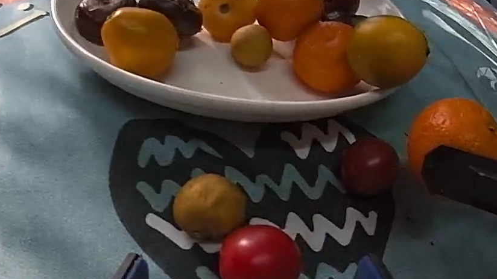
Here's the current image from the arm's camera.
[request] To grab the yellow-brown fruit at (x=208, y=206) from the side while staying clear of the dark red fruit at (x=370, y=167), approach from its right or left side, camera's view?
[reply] left
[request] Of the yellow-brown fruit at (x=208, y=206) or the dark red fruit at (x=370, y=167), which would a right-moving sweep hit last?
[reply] the dark red fruit
